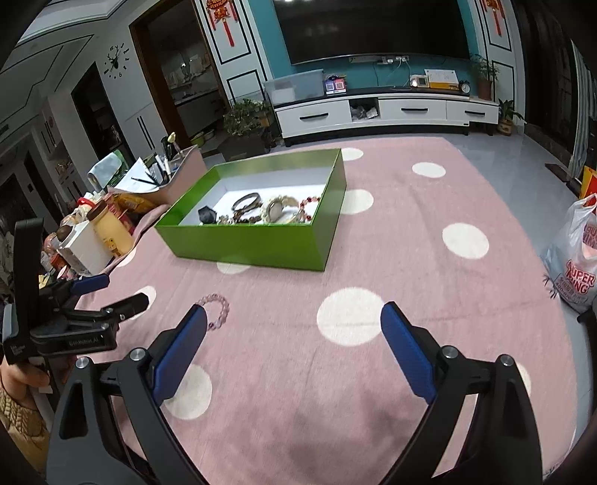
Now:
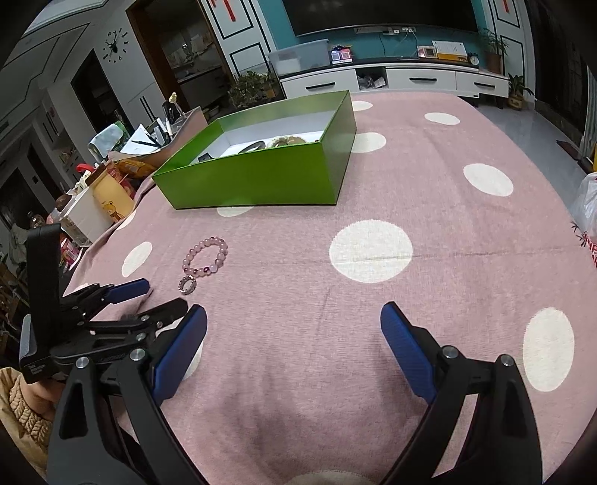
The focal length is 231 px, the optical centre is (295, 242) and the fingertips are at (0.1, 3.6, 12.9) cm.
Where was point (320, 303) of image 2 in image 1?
[308, 360]
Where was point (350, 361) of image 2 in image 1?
[331, 406]
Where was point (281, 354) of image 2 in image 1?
[277, 400]
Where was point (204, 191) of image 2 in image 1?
[204, 247]
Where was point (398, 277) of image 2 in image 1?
[372, 341]
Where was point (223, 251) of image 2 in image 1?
[225, 308]
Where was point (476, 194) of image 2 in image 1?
[451, 259]
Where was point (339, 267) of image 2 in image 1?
[324, 331]
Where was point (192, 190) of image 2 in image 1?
[193, 243]
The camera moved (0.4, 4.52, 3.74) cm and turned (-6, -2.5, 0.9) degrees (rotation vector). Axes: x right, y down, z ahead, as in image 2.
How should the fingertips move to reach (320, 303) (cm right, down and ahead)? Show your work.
Same point in image 1: (308, 360)
Lens distortion: too large to triangulate
Depth ≈ 17.1 cm
Right of the camera ≈ 1.9 cm
Down from the camera ≈ 4.7 cm
From the fingertips = (right, down, depth) - fingertips = (1.9, 4.7, 17.1) - (0.1, 3.6, 12.9) = (1.8, 1.1, 4.2) cm
Is that point where the fingertips would close? no
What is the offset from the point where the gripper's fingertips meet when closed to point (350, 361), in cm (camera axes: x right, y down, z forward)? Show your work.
Same point in image 1: (331, 406)
Lens distortion: too large to triangulate
Depth ≈ 13.5 cm
Right of the camera ≈ 3.7 cm
Down from the camera ≈ 7.9 cm
From the fingertips = (right, down, depth) - fingertips = (3.7, 7.9, 13.5) - (0.1, 3.6, 12.9) = (3.6, 4.3, 0.6) cm
Is that point where the fingertips would close? no
